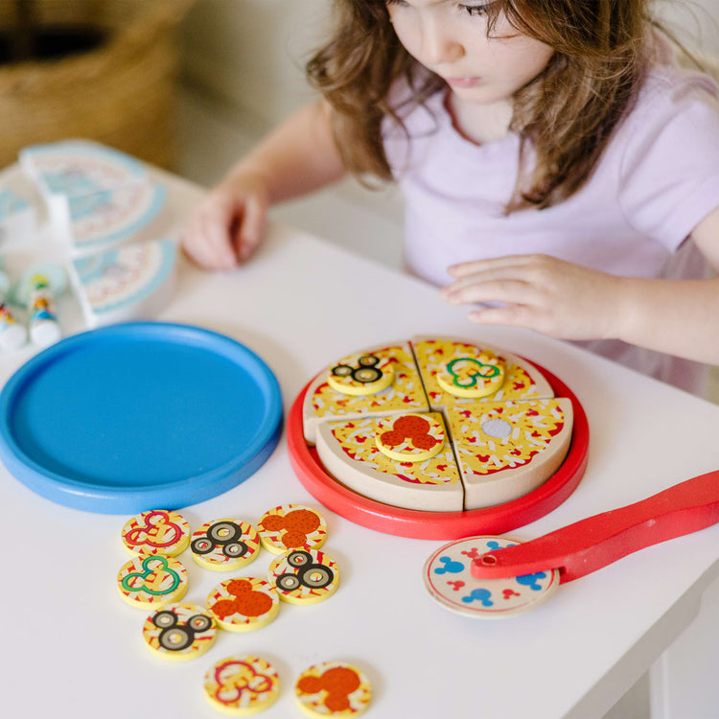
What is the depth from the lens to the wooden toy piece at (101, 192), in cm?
90.3
